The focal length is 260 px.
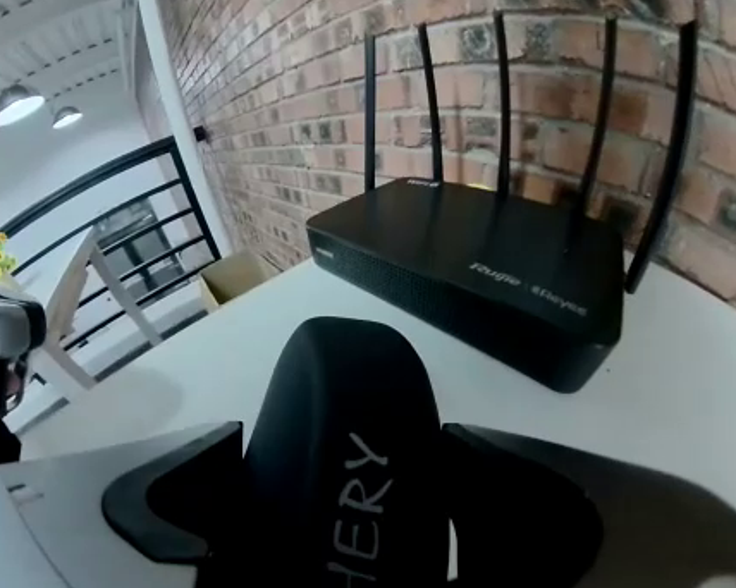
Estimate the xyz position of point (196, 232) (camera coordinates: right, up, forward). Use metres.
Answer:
(-1.001, 0.369, 1.306)

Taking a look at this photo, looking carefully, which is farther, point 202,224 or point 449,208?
point 202,224

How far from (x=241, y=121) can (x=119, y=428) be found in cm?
96.3

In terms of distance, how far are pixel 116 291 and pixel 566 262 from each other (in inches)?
50.22

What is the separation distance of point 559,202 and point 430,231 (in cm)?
21.7

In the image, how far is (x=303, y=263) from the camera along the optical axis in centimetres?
25.6

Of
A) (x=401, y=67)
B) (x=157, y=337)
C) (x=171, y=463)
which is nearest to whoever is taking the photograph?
(x=171, y=463)

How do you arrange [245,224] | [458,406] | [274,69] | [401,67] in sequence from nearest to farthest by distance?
[458,406]
[401,67]
[274,69]
[245,224]

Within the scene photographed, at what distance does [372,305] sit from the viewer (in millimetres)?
201

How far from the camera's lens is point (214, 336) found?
19.2 centimetres

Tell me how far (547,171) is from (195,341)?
42.1cm

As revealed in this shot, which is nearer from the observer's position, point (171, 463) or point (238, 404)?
point (171, 463)

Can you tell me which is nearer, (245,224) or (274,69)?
(274,69)

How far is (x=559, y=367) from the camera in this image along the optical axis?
0.122 metres

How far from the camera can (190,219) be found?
1257mm

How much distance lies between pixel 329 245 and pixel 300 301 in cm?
5.4

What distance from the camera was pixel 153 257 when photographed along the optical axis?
123.4cm

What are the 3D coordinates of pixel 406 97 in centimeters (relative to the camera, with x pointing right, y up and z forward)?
(6.6, 30.3, 34.5)

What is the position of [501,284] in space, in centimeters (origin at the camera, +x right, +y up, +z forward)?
(7.6, 0.6, 14.2)

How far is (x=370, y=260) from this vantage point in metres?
0.188

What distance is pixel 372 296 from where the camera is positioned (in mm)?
208

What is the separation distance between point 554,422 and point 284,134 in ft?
2.540

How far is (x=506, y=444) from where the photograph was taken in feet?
0.255
